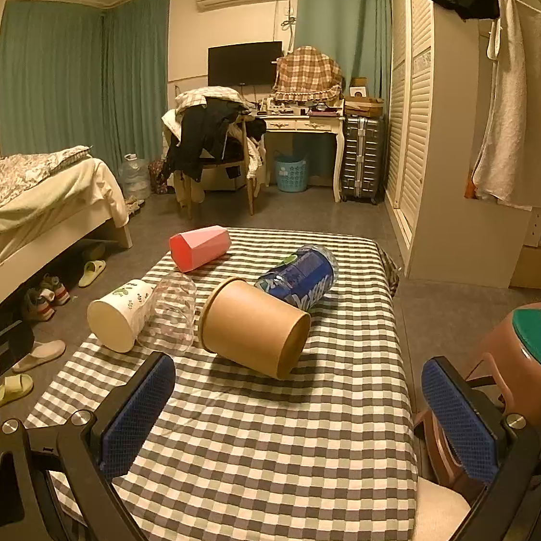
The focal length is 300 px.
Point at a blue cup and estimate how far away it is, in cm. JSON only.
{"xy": [300, 277], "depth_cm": 34.5}
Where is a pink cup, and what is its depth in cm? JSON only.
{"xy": [199, 245], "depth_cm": 44.5}
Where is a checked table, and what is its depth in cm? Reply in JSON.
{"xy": [281, 452], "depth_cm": 21.3}
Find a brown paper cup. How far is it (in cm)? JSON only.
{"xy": [255, 327], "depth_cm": 25.8}
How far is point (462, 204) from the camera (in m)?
1.14
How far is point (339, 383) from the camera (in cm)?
27.8
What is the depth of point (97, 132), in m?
2.64
